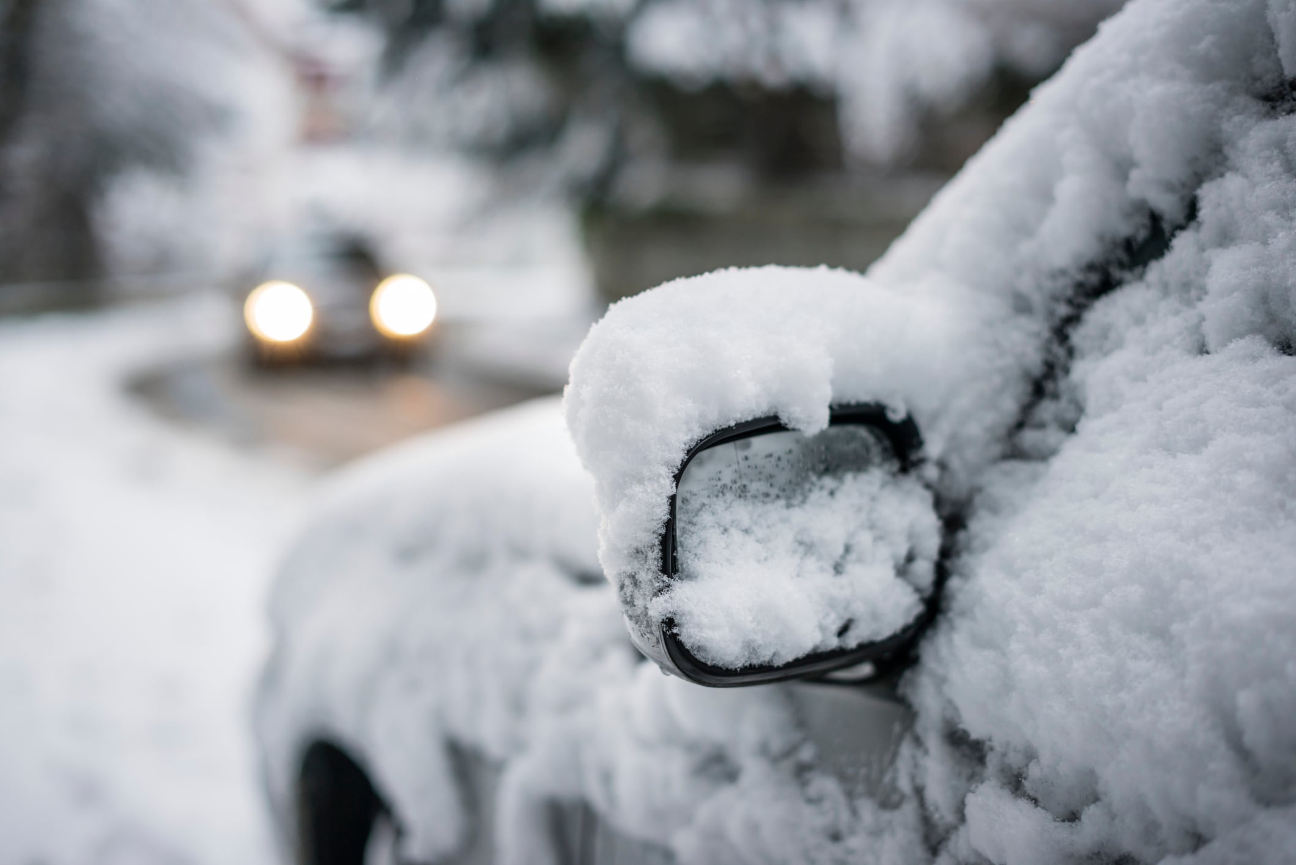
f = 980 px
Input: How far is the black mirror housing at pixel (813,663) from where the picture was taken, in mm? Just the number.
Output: 567
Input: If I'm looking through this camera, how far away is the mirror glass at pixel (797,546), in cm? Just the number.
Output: 57.6
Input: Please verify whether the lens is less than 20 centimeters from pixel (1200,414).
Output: No.
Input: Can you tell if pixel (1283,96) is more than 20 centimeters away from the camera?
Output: Yes.
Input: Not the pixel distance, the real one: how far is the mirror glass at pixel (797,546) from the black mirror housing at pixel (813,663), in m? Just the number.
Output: 0.067
